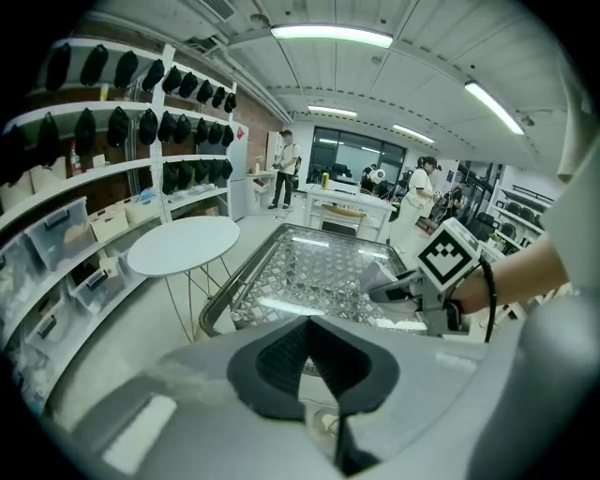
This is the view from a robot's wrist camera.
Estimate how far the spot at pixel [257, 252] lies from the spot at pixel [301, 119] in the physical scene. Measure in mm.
approx. 5321 millimetres
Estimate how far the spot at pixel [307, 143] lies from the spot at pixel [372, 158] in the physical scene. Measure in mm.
approx. 2258 millimetres
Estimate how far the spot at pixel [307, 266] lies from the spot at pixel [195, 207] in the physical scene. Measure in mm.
approx. 2070 millimetres
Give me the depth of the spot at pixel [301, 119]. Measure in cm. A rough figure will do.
approx. 376 centimetres
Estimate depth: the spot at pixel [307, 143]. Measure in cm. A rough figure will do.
approx. 416 centimetres
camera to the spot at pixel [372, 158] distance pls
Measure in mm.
approx. 4123 millimetres
